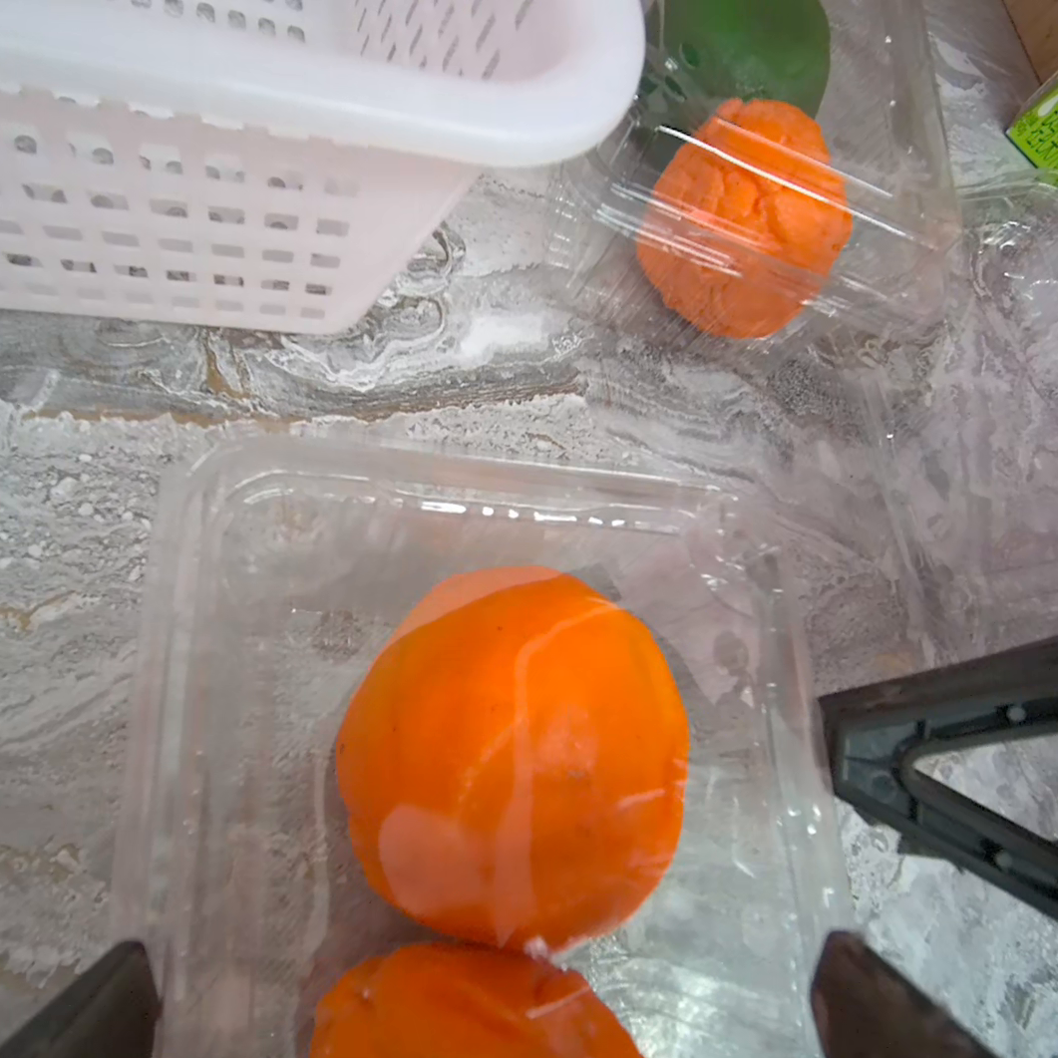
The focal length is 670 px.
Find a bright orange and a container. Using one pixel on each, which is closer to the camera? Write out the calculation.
Bright orange: at (512, 745), depth ~ 11.9 cm
Container: at (306, 533), depth ~ 18.7 cm
Compare the depths: 11.9 < 18.7
Closer to the camera: bright orange
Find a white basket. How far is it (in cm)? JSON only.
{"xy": [147, 160], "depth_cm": 11.8}
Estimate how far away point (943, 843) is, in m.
0.132
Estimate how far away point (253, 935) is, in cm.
15.5
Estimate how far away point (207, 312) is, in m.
0.178
